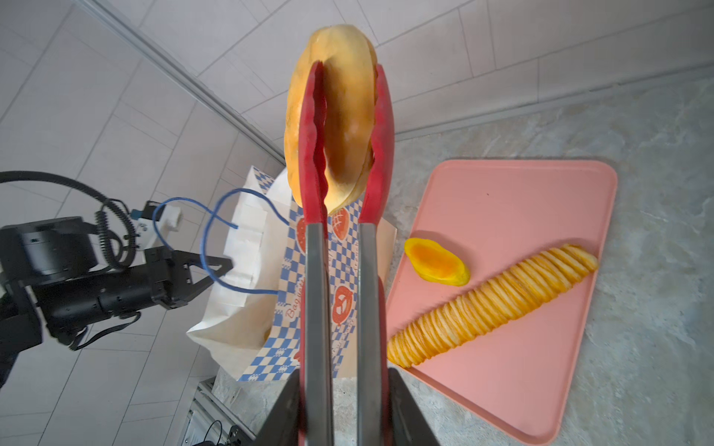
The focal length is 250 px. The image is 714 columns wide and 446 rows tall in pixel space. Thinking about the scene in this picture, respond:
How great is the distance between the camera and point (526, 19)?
361mm

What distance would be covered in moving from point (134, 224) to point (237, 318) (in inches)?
8.14

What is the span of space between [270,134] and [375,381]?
33.81 inches

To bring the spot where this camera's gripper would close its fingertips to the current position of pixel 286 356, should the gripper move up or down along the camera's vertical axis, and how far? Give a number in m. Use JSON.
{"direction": "down", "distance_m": 0.082}

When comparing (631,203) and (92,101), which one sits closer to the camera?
(631,203)

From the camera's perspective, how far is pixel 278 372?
305 millimetres

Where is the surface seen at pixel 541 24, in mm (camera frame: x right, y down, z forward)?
(282, -286, 362)

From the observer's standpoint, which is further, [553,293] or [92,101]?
[92,101]

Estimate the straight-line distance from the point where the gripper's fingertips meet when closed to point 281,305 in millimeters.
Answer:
202

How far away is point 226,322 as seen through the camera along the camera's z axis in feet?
1.297

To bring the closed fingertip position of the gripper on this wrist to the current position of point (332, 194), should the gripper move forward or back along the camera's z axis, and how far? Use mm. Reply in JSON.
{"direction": "forward", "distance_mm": 40}

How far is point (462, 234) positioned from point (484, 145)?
0.575 feet

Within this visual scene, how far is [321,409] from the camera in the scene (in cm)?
7.2

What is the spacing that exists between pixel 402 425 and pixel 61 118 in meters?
0.790

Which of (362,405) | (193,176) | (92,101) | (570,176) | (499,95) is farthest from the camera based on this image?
(193,176)

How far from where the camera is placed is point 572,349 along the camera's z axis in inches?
12.68

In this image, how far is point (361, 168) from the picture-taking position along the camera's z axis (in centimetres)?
12.2

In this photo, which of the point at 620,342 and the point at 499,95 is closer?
the point at 620,342

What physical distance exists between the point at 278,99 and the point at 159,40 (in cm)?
27.9

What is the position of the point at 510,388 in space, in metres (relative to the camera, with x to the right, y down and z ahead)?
(0.228, 0.195, 0.345)

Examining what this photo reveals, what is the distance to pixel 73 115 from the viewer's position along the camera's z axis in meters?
0.522

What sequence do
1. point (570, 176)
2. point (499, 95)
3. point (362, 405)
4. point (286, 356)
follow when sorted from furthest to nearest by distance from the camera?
point (499, 95) → point (570, 176) → point (286, 356) → point (362, 405)

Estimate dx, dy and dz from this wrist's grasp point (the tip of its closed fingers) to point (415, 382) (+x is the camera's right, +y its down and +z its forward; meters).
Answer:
(0.117, 0.177, 0.326)

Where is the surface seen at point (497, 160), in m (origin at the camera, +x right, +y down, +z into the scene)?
(0.271, -0.127, 0.447)

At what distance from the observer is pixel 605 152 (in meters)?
0.371

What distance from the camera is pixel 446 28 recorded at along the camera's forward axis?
0.400 meters
